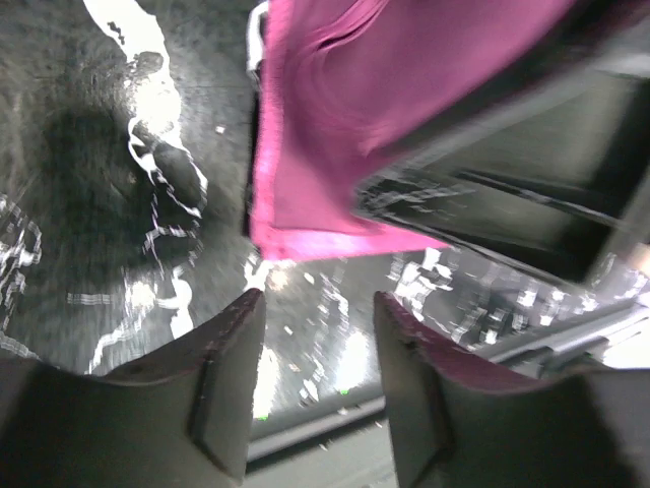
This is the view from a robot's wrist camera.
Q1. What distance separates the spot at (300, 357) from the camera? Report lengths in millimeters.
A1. 219 mm

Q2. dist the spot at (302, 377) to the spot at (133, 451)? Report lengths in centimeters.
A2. 18.3 cm

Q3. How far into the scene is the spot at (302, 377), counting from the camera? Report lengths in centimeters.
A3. 22.6 cm

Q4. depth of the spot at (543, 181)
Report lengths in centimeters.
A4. 11.4 cm

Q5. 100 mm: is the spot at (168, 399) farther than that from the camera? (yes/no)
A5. no

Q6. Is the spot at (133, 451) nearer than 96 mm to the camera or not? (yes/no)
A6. yes

